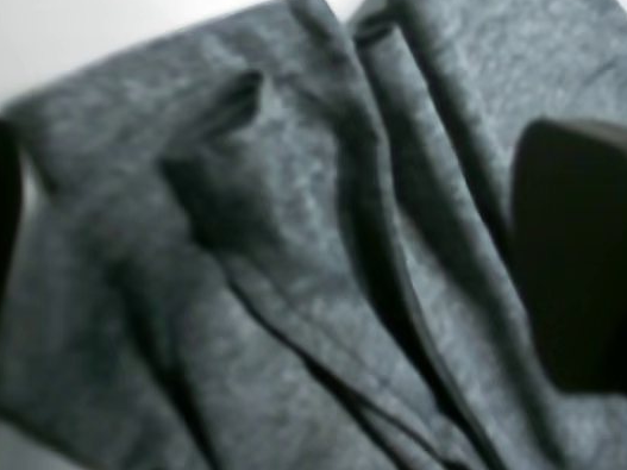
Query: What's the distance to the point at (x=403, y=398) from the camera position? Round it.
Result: 0.22 m
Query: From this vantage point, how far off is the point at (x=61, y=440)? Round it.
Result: 0.17 m
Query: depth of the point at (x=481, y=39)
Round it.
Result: 0.24 m
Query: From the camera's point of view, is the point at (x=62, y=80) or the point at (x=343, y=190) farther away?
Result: the point at (x=343, y=190)
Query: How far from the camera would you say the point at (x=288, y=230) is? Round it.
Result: 0.19 m
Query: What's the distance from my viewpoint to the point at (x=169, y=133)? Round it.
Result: 0.18 m
